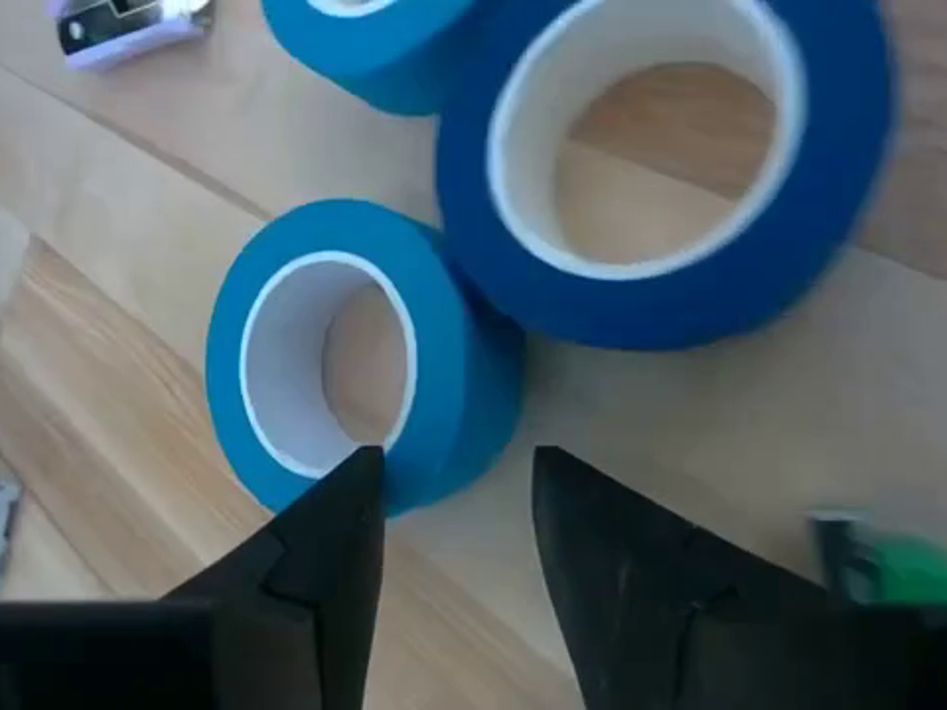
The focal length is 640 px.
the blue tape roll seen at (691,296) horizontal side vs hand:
right
